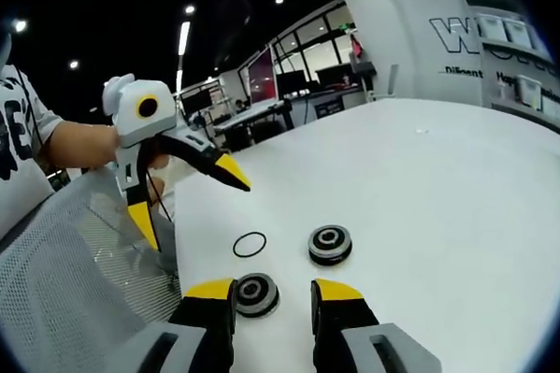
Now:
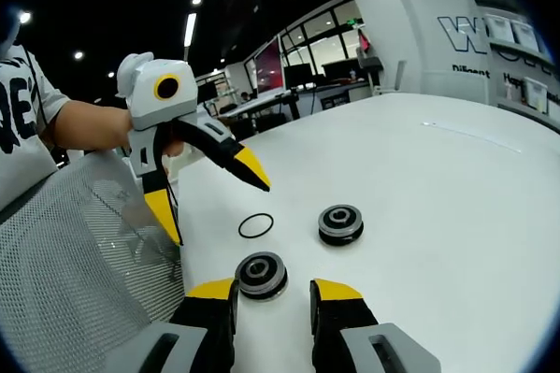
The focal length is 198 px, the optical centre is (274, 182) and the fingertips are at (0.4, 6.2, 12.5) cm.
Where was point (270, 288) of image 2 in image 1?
[263, 307]
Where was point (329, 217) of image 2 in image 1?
[318, 238]
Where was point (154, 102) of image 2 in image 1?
[137, 121]
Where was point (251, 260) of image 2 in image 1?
[245, 281]
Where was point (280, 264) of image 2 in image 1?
[271, 284]
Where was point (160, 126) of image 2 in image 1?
[143, 143]
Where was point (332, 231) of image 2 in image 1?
[321, 252]
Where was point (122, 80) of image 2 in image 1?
[107, 101]
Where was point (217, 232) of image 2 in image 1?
[212, 249]
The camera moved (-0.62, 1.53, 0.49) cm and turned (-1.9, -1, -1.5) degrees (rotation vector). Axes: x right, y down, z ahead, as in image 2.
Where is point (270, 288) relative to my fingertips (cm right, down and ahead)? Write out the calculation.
In image 1: (263, 307)
Lens distortion: too large to triangulate
Estimated depth ≈ 13.3 cm
Right of the camera ≈ -0.3 cm
Down from the camera ≈ 7.9 cm
Offset = (right, down, depth) - fingertips = (-0.3, 7.9, 13.3) - (0.4, 6.2, 12.5) = (-0.7, 1.7, 0.8) cm
Is that point where the fingertips would close? maybe
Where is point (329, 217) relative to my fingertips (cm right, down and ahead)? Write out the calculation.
In image 1: (318, 238)
Lens distortion: too large to triangulate
Estimated depth ≈ 17.7 cm
Right of the camera ≈ 5.2 cm
Down from the camera ≈ 3.3 cm
Offset = (right, down, depth) - fingertips = (5.2, 3.3, 17.7) - (0.4, 6.2, 12.5) = (4.8, -2.9, 5.2) cm
Is that point where the fingertips would close? no
